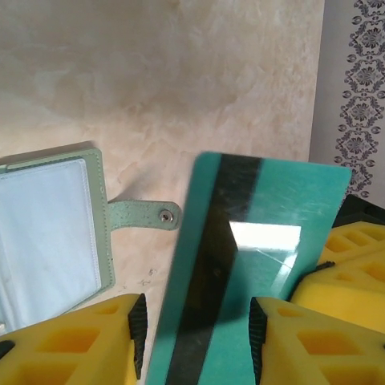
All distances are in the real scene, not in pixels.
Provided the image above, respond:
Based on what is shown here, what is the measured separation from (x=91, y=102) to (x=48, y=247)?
3.64 inches

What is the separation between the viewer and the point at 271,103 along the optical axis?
0.41 metres

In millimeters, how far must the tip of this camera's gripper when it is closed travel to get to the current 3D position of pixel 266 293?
21

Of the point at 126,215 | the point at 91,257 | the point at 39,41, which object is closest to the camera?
the point at 39,41

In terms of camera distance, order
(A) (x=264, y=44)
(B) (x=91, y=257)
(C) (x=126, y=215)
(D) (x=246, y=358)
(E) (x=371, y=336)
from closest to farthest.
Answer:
(E) (x=371, y=336), (D) (x=246, y=358), (B) (x=91, y=257), (C) (x=126, y=215), (A) (x=264, y=44)

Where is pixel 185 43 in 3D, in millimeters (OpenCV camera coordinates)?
(-6, -122, 258)

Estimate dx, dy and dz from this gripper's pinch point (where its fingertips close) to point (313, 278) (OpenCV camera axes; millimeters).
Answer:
(37, -8, 6)

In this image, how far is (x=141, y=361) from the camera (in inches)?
3.45

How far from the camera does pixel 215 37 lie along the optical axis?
0.29 m

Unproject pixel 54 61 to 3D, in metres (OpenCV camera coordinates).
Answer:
(-0.077, -0.073, 0.175)

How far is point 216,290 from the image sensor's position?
3.47 inches

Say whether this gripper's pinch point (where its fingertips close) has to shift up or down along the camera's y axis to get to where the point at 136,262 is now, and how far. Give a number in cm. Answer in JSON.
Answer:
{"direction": "down", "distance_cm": 2.2}

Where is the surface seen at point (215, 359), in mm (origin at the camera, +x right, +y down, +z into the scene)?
(7, 52, 98)

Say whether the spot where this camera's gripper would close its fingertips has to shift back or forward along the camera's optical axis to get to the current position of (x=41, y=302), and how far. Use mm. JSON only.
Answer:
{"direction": "forward", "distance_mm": 95}

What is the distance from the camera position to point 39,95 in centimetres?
17.2

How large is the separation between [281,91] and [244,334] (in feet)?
1.30

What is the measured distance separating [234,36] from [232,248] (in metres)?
0.29

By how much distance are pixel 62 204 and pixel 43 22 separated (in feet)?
0.33

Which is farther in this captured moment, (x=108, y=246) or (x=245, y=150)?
(x=245, y=150)

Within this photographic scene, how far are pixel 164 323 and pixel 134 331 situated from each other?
0.42 inches

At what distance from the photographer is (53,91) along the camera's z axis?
0.18m

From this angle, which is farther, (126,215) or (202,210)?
(126,215)

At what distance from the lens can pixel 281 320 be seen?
0.240 ft

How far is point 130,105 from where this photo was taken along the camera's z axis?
0.22 m

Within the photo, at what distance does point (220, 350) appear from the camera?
3.82 inches
